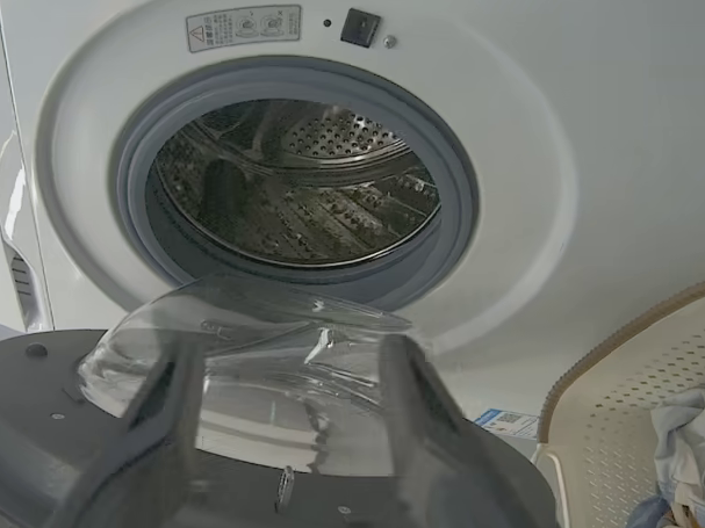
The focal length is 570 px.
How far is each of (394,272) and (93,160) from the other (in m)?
0.312

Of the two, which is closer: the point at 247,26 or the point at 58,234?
the point at 247,26

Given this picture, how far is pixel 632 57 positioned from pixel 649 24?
0.070 ft

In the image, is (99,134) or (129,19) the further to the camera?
(99,134)

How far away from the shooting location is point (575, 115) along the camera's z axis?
40.1 cm

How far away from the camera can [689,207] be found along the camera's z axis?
46.7cm

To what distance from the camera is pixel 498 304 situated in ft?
1.958

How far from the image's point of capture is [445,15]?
0.346m

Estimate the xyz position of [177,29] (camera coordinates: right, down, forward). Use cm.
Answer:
(-11.7, -15.6, 36.7)

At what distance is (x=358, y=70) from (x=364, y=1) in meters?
0.051

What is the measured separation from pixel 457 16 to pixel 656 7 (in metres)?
0.110

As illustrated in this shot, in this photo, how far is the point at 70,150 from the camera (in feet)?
1.456

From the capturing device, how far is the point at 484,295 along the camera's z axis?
59.0cm

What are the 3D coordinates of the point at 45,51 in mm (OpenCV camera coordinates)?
(-208, -145, 363)

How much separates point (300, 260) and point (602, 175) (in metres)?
0.304

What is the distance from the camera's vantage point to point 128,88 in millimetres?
403

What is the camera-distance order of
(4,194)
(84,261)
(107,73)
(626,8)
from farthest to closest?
(84,261), (4,194), (107,73), (626,8)

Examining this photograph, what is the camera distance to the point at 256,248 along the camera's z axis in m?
0.617

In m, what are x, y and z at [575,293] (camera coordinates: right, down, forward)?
(0.200, 0.026, 0.555)

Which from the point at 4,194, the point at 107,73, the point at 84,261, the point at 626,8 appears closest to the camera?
the point at 626,8

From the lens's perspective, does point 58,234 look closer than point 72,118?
No

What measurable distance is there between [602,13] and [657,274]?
26.9 centimetres

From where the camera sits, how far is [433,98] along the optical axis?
0.412m
